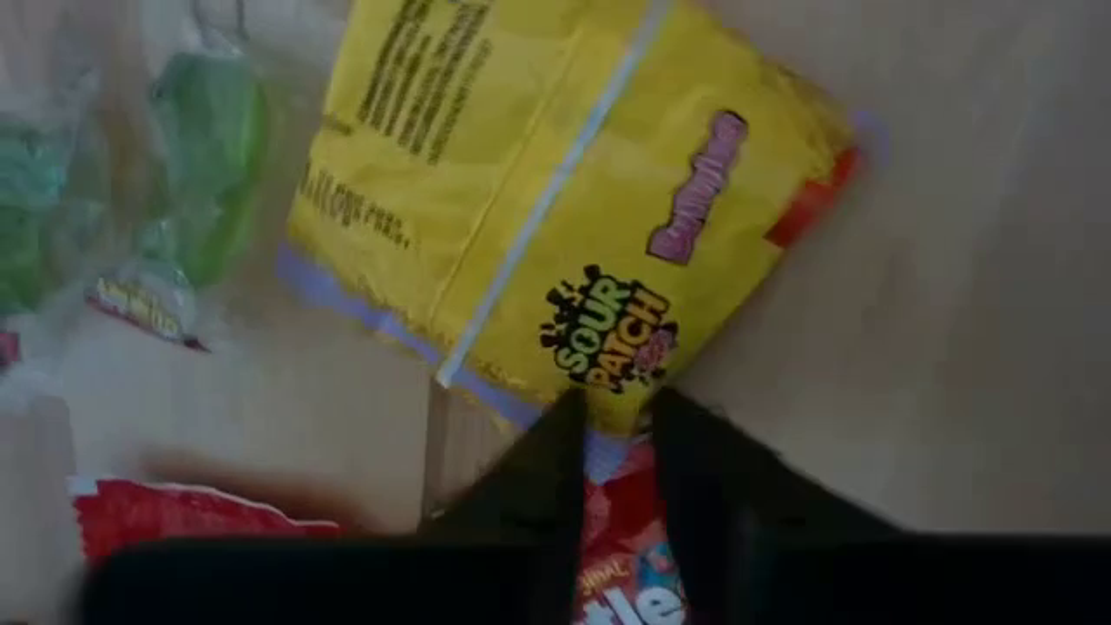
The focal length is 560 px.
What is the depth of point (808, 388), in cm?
10.5
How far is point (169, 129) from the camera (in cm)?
10.6
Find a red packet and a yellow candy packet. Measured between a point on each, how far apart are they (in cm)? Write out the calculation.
Red packet: pixel (132, 513), depth ≈ 13.4 cm
Yellow candy packet: pixel (577, 167), depth ≈ 8.2 cm
Gap in the image plane ≈ 12.6 cm
Depth gap = 13.4 - 8.2 = 5.2 cm
Distance = √(gap in the image plane² + depth gap²) = √(12.6² + 5.2²) = 13.6 cm
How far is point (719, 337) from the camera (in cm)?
10.5
